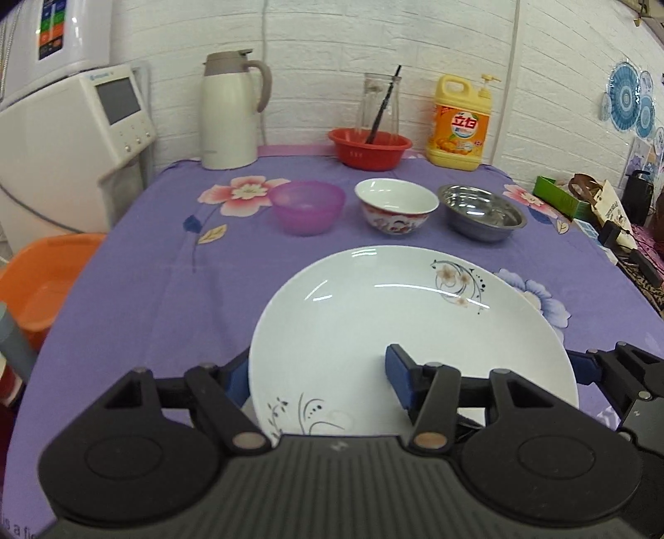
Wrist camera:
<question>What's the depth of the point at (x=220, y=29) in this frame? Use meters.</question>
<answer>0.493m</answer>
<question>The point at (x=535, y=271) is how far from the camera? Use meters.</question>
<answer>0.371m</answer>
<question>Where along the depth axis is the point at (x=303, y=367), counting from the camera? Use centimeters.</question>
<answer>14.6cm</answer>
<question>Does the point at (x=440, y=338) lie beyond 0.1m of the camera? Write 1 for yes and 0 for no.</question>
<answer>1</answer>
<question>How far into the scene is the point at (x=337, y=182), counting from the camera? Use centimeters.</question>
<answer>54.3cm</answer>
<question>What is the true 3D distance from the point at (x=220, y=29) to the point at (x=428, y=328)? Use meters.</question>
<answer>0.744m</answer>
